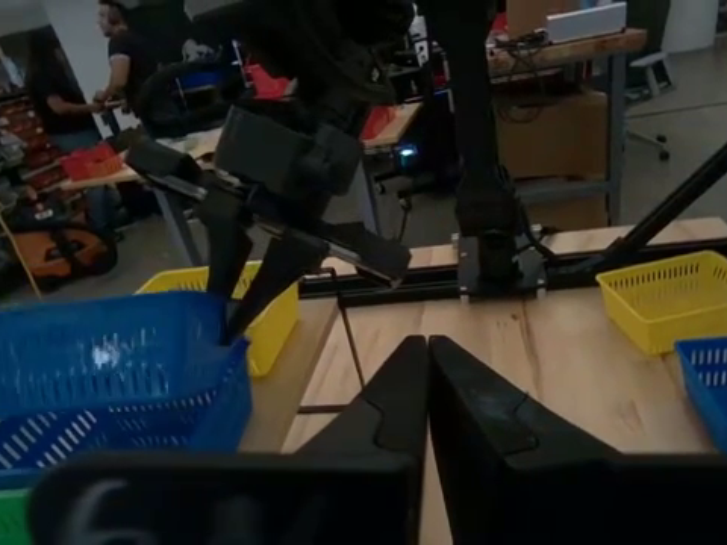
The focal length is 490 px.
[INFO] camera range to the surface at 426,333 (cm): 66
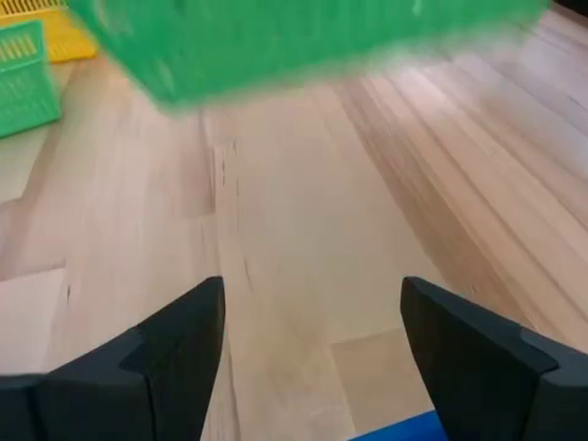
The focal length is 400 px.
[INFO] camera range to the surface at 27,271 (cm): 23
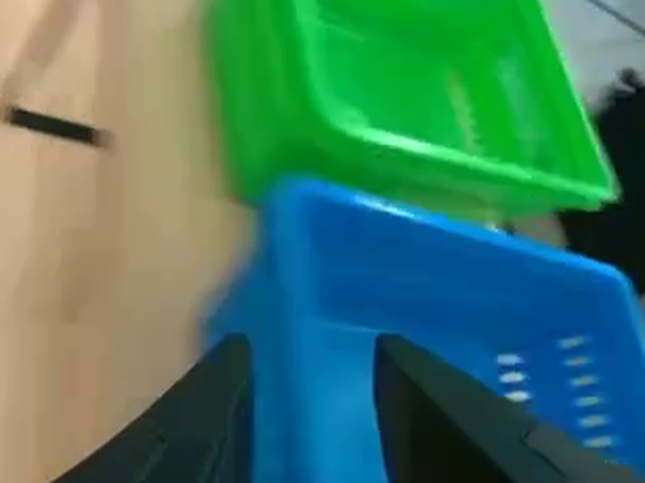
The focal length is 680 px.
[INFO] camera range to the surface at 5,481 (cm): 28
